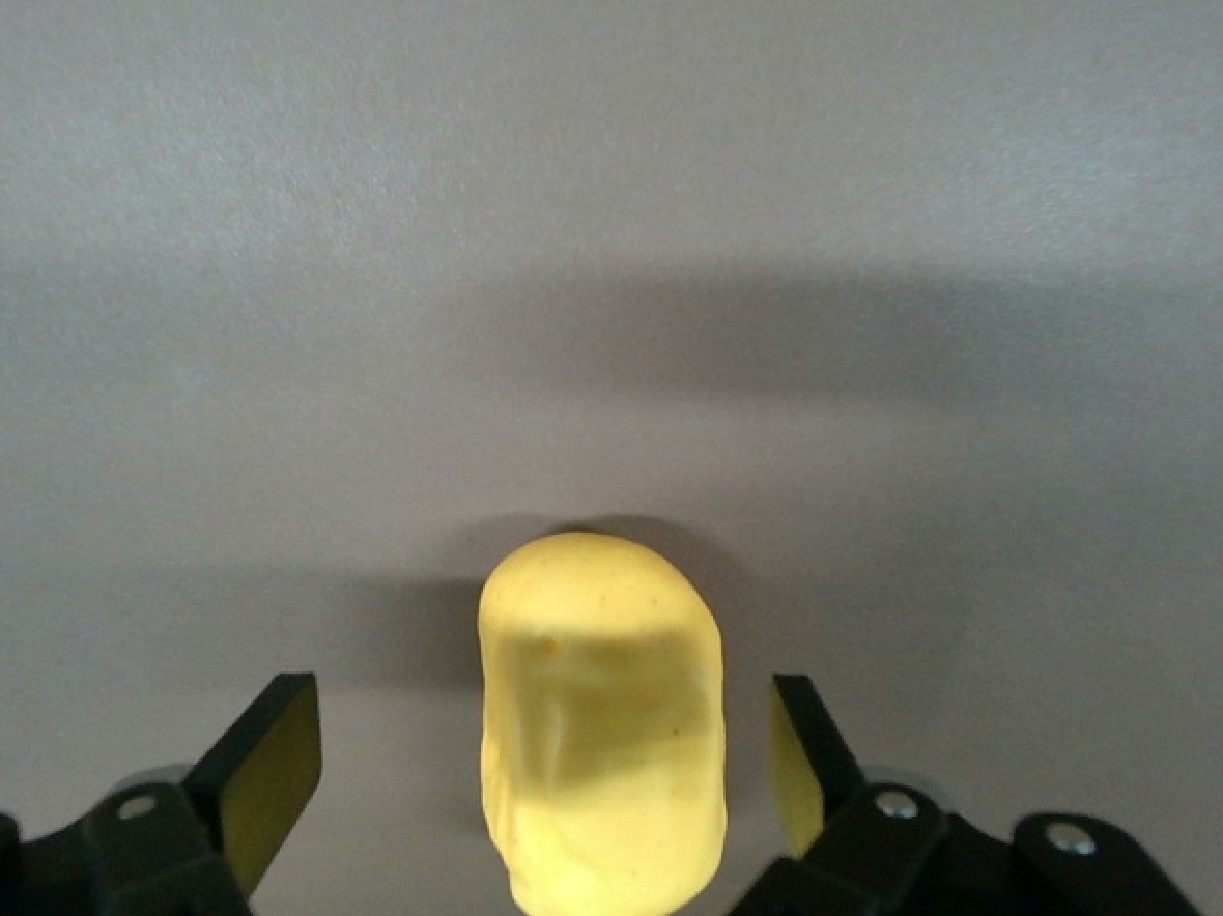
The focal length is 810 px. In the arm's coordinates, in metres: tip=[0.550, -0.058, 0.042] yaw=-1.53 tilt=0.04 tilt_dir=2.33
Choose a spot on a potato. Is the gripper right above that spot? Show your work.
Potato: pixel (604, 740)
Going straight down, the gripper lands at: (544, 731)
Error right in the image ≈ 0.013 m
Error up in the image ≈ 0.002 m
Image right, in the arm's axes = (cos(yaw), sin(yaw)) = (cos(-1.53), sin(-1.53)) = (0.041, -0.999)
Image up, in the arm's axes = (-sin(yaw), cos(yaw)) = (0.999, 0.041)
Move = error right × image right + error up × image up = 0.013 × (0.041, -0.999) + 0.002 × (0.999, 0.041) = (0.003, -0.013) m
Goal = tip + move = (0.550, -0.058) + (0.003, -0.013) = (0.553, -0.071) m
Length of the move = √(0.003² + (-0.013)²) = 0.013 m
Lined up (within 0.02 m)? 0.013 < 0.02, so yes
